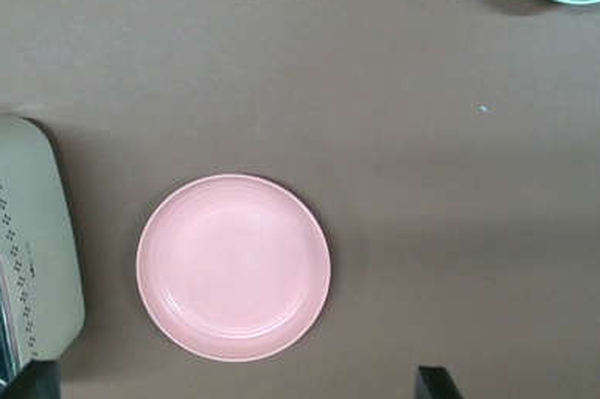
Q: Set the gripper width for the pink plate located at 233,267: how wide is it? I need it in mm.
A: 202
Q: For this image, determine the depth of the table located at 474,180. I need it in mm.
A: 622
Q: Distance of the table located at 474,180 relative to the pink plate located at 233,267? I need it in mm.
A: 267
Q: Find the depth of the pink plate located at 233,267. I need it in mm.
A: 637
